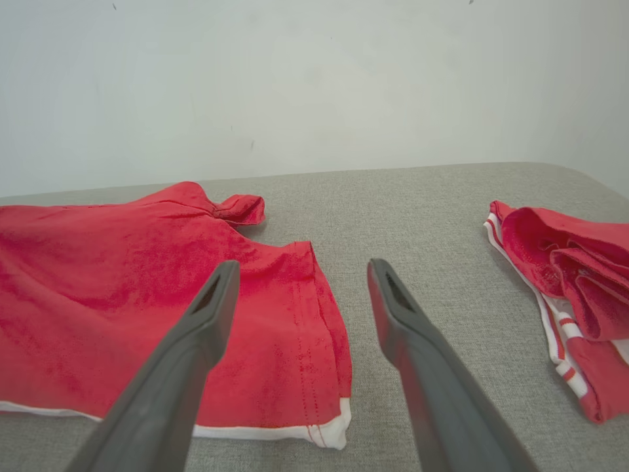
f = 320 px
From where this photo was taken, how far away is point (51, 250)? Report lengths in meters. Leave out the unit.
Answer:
0.234
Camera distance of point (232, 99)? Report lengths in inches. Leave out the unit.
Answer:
23.5
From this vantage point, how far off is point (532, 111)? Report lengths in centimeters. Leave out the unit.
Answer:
58.8
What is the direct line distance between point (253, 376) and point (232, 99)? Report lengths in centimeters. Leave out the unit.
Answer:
54.3
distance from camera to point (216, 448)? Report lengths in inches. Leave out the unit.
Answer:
6.2
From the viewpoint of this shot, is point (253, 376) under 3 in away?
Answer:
No
